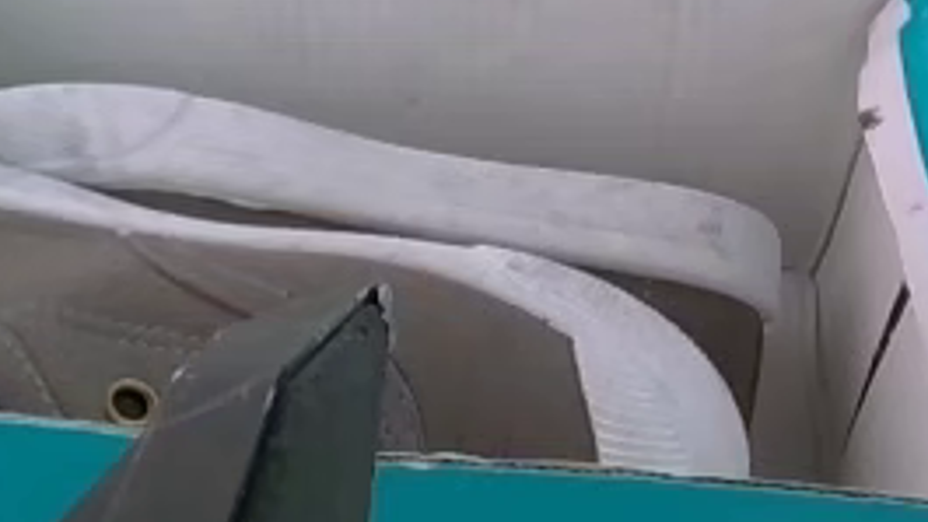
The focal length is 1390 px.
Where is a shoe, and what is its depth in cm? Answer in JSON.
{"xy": [688, 250], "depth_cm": 24.4}
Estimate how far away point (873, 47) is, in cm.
26.6
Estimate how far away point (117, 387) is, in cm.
19.9
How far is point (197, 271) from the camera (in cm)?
21.3
